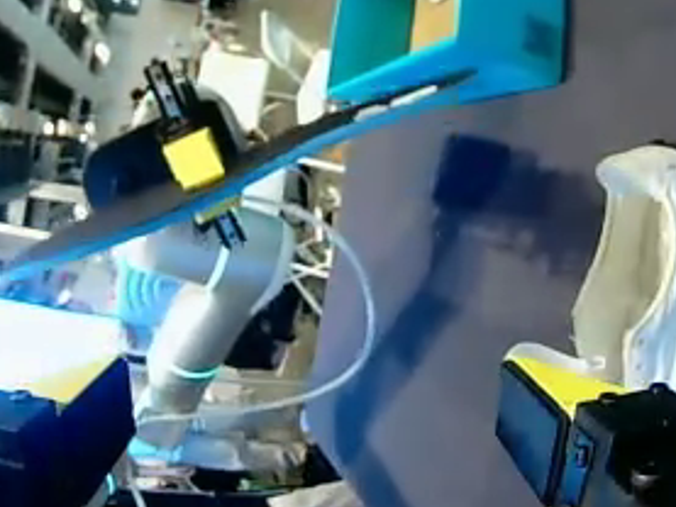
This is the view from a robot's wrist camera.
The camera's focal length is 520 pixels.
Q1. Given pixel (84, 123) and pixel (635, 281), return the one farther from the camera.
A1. Pixel (84, 123).

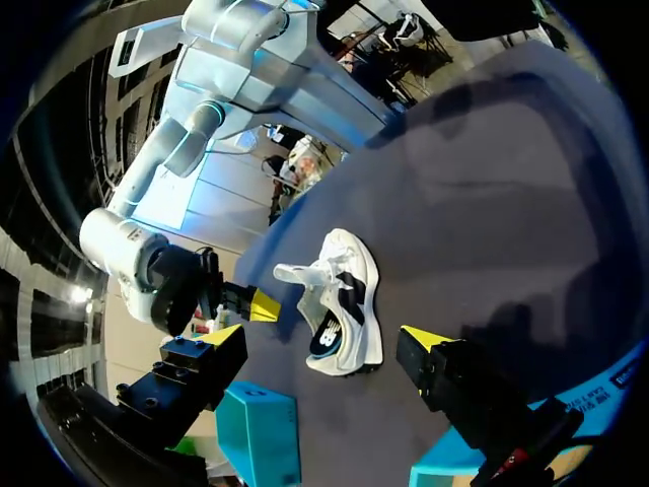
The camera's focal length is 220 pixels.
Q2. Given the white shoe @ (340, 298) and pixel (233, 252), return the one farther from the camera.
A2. Pixel (233, 252).

